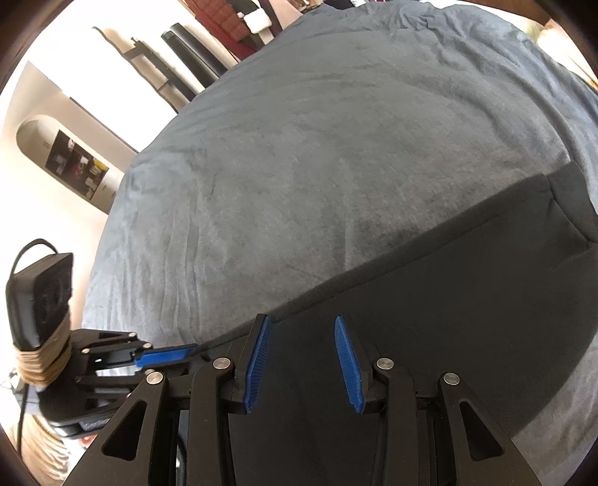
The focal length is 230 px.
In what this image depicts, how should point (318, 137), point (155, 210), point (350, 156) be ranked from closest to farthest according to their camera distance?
point (350, 156) → point (318, 137) → point (155, 210)

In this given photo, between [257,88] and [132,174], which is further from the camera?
[132,174]

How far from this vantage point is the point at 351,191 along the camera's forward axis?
20.1 centimetres

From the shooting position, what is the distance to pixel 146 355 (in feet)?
0.46

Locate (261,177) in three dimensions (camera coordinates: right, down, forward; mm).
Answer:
(-51, -100, 274)

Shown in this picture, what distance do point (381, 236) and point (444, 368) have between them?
0.350 feet

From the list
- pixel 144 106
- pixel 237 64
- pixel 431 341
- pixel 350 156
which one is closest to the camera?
pixel 431 341

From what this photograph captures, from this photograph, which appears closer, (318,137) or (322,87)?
(318,137)

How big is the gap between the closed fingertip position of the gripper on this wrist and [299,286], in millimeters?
60

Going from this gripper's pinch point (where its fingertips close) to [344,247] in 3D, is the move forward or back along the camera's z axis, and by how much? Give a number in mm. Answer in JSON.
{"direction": "forward", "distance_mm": 53}

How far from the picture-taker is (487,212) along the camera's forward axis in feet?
0.38

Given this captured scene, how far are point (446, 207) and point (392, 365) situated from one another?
137 mm

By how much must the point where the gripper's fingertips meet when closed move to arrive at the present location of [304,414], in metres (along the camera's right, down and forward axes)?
(0.001, 0.076, 0.009)

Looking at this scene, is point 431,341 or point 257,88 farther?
point 257,88

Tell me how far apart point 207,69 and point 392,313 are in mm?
1621

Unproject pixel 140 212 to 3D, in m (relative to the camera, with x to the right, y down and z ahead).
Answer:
(-0.420, -0.115, 0.489)

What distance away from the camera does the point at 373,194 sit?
7.47 inches

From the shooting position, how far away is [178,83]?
104.4 centimetres

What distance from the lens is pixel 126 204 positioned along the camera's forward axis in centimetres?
65.1

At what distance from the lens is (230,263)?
9.33 inches

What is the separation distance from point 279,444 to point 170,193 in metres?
0.47

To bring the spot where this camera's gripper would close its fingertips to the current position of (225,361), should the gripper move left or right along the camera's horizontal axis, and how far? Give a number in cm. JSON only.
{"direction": "left", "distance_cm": 3.0}

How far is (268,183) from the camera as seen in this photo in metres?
0.26

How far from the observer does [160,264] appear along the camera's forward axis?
1.030 ft

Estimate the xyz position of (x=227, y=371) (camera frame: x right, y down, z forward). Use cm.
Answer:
(-2.6, 4.0, 7.2)

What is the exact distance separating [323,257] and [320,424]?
0.13 m

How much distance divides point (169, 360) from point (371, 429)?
0.16 m
